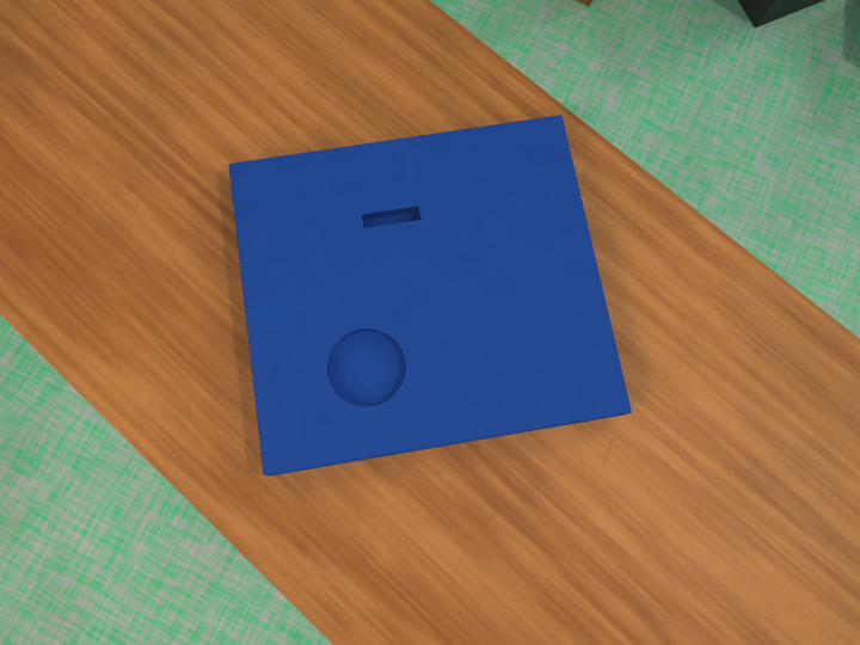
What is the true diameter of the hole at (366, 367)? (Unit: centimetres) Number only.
4
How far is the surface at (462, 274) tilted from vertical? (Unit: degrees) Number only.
90
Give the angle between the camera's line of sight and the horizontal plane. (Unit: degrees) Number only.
77
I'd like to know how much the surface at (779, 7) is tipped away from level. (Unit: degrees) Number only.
90
